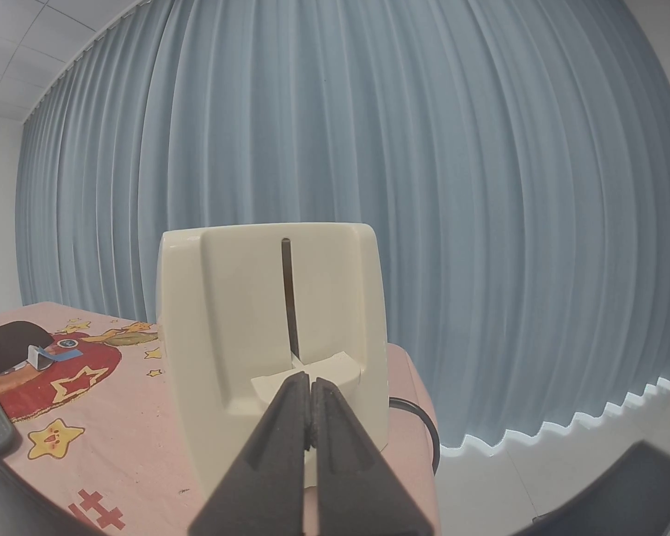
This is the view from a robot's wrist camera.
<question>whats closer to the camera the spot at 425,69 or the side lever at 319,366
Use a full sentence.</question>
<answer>Comparing the spot at 425,69 and the side lever at 319,366, the smaller distance from the camera belongs to the side lever at 319,366.</answer>
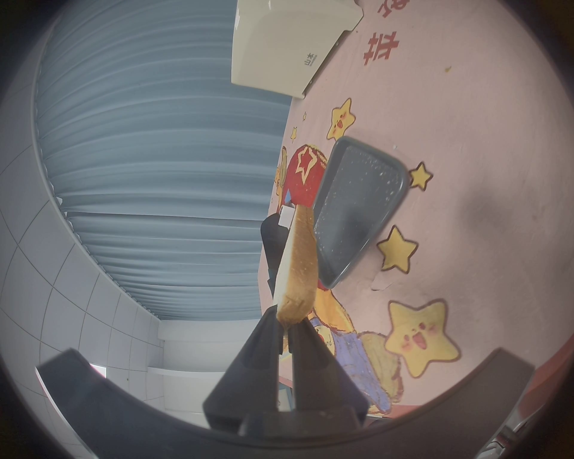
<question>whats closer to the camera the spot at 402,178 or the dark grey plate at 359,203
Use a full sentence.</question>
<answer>Comparing the spot at 402,178 and the dark grey plate at 359,203, the smaller distance from the camera belongs to the spot at 402,178.</answer>
